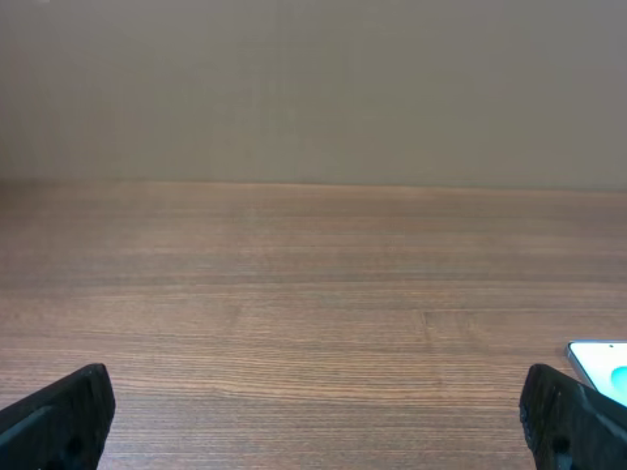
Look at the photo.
The gap between the jaw tips and the phone is about 13 inches.
